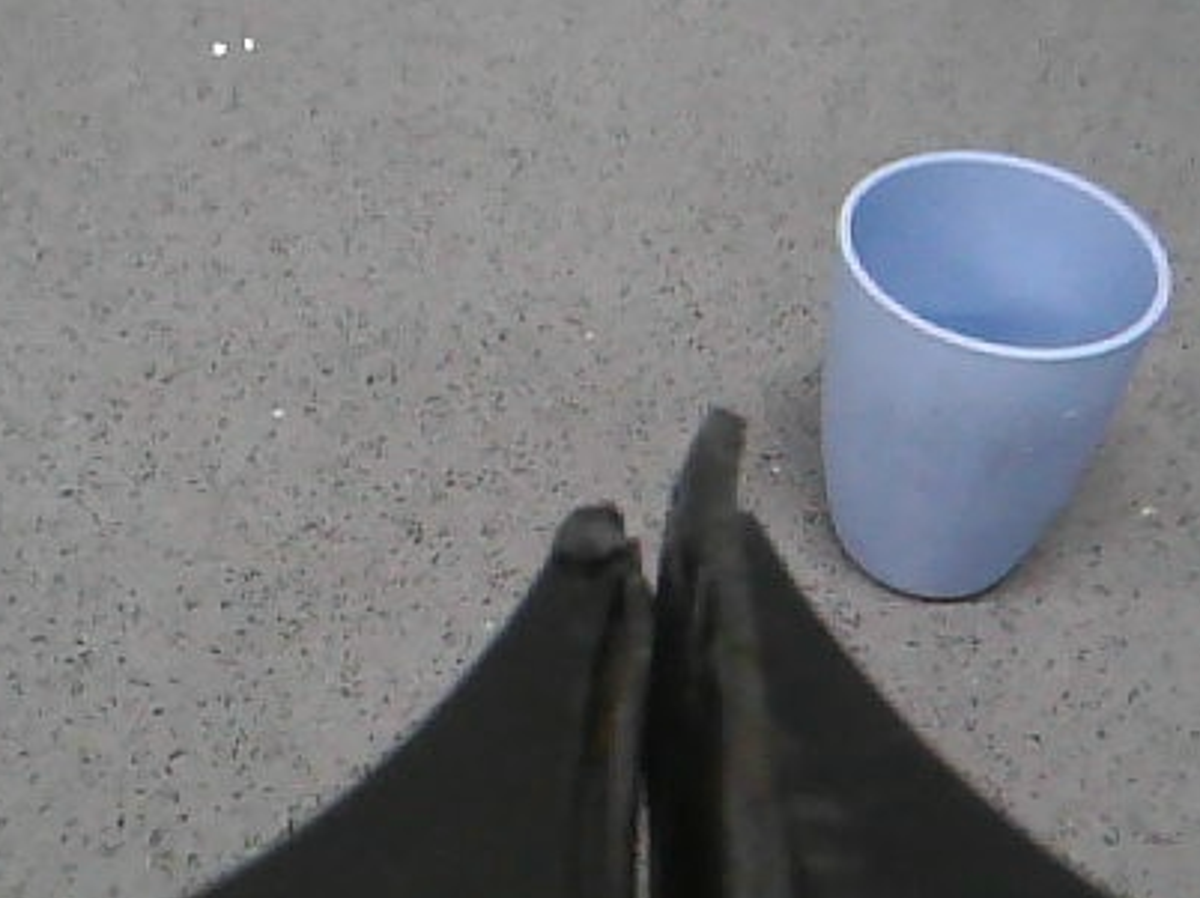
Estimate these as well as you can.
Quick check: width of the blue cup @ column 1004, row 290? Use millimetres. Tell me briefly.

The blue cup @ column 1004, row 290 is roughly 71 mm across.

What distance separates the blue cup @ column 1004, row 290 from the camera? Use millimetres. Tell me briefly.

The blue cup @ column 1004, row 290 is at a depth of 402 mm.

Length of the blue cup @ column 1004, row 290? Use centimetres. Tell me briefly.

The span of the blue cup @ column 1004, row 290 along its longest direction is 11.7 cm.

